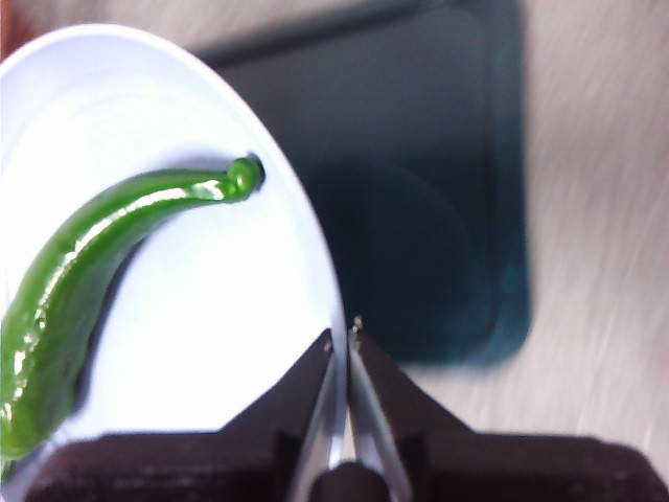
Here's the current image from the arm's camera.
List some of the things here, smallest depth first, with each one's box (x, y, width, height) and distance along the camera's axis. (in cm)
green chili pepper: [0, 158, 262, 312], 15.9 cm
dark green tray: [200, 0, 329, 364], 21.0 cm

